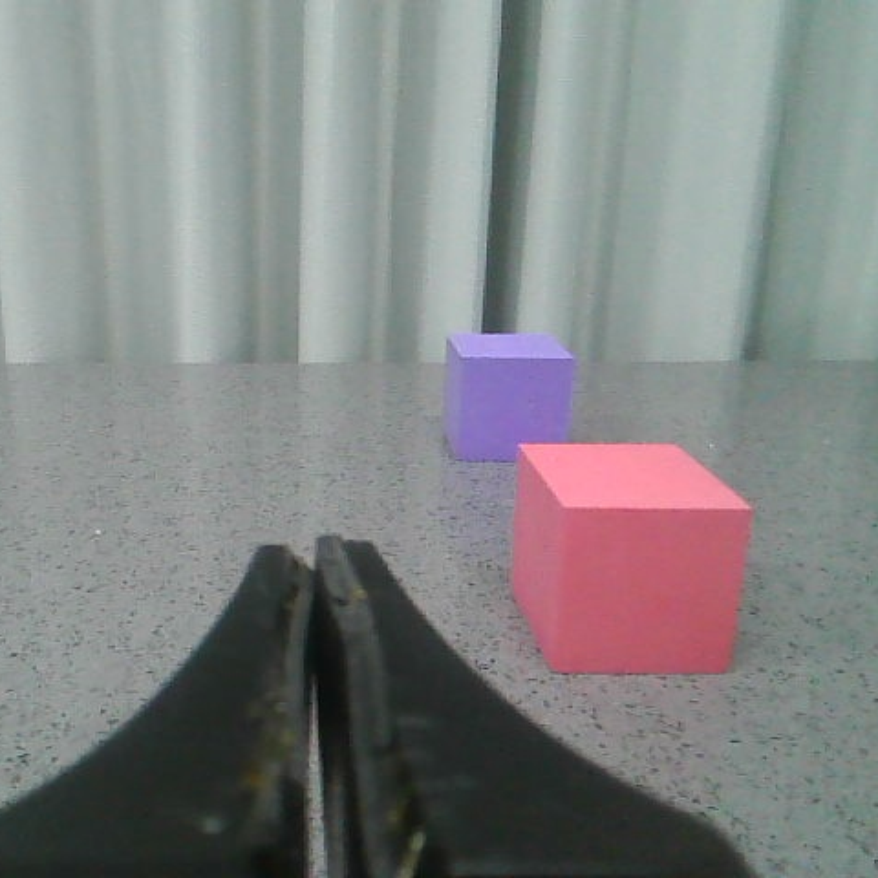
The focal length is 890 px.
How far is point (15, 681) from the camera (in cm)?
29.5
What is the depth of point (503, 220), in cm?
71.8
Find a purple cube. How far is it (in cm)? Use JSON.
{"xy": [511, 383], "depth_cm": 48.1}
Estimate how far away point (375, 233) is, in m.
0.710
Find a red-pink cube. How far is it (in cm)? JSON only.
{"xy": [628, 535], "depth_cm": 28.7}
